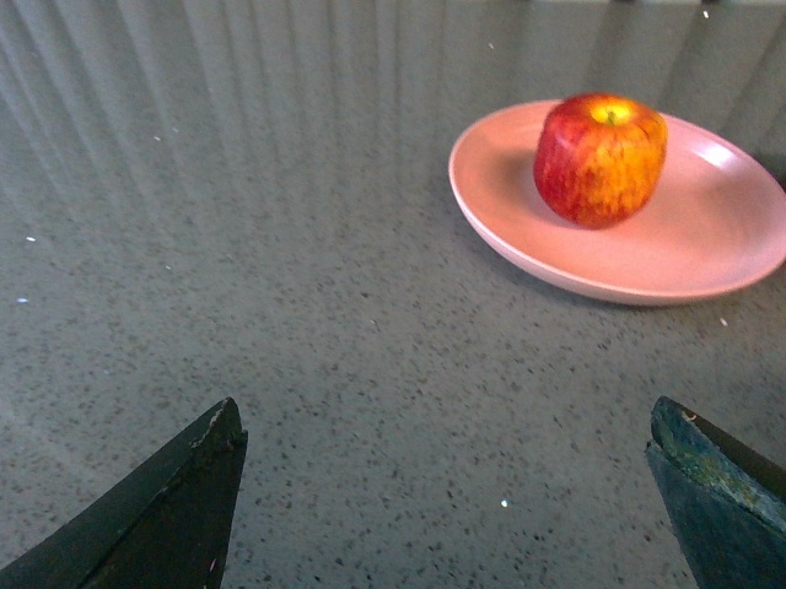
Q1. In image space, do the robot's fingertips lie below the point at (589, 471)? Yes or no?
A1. No.

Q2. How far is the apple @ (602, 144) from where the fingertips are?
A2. Around 20.6 centimeters to the apple @ (602, 144).

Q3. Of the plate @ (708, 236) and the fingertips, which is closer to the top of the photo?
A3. The plate @ (708, 236) is nearer the top of the photo than the fingertips.

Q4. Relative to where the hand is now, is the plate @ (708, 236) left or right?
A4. Right, no doubt.

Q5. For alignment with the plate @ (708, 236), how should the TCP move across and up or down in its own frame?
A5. It's 18.2 centimeters to the right and 4.3 centimeters down in the gripper's frame.

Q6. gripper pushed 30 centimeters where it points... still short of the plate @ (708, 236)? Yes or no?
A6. No

